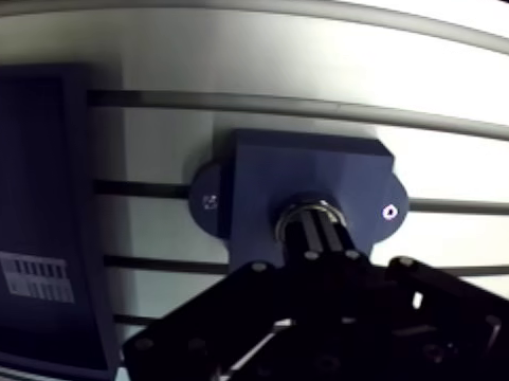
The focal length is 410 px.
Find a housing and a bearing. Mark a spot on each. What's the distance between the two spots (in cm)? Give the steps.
Housing: pixel (260, 165), depth ≈ 18.3 cm
Bearing: pixel (297, 210), depth ≈ 17.8 cm
Difference in the image plane ≈ 2.5 cm
Depth difference = 18.3 - 17.8 = 0.5 cm
Total distance = √(difference in the image plane² + depth difference²) = √(2.5² + 0.5²) = 2.5 cm
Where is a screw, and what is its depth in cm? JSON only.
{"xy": [211, 204], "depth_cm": 20.8}
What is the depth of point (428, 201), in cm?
22.6
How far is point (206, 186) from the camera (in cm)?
20.4
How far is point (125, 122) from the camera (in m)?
0.20
